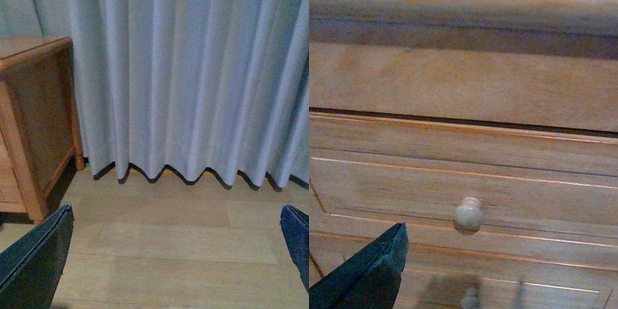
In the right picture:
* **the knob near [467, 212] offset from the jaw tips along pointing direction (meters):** 0.142
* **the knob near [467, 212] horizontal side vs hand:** left
